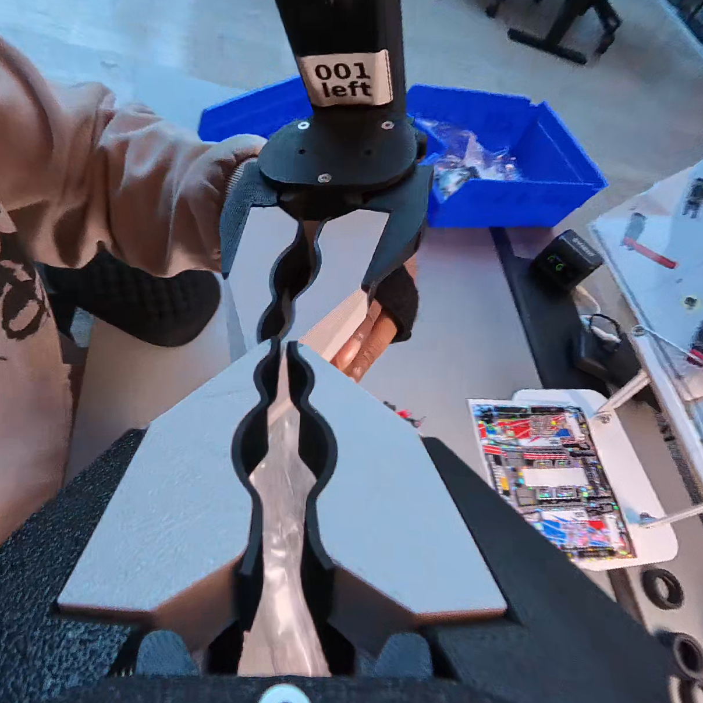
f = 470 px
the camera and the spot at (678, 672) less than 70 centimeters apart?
yes

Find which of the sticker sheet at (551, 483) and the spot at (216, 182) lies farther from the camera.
sticker sheet at (551, 483)

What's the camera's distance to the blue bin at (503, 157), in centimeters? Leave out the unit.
90.9

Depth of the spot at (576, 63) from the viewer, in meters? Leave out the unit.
3.478

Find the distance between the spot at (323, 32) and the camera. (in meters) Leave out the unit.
0.194

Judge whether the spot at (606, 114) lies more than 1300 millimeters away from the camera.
yes

